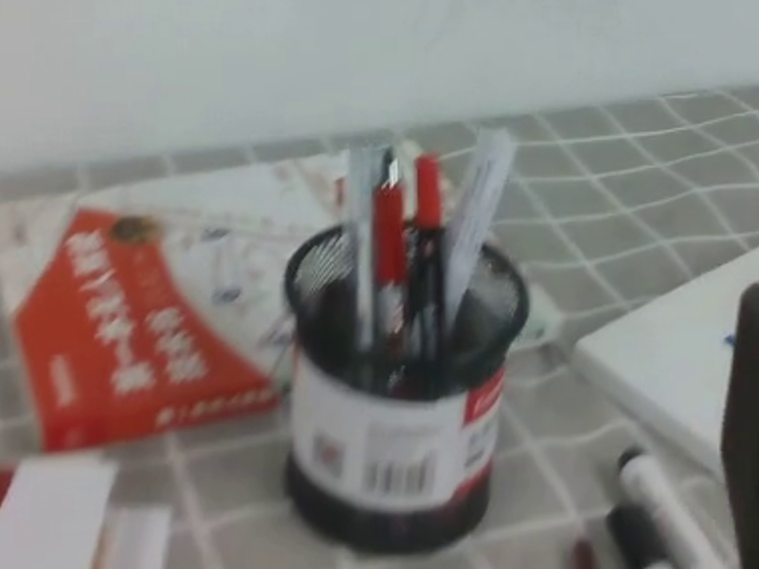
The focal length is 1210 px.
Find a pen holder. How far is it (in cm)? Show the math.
Location: (388, 470)
Edge pixels: (294, 381), (497, 408)
Size in the image = √((497 - 294)² + (408 - 381)²) = 205 px
Real size ≈ 7.7 cm
Depth = focal length · real size / size in the image = 1210 · 7.7 / 205 = 45.4 cm
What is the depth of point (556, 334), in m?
0.590
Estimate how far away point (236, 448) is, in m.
0.511
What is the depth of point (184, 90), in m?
0.701
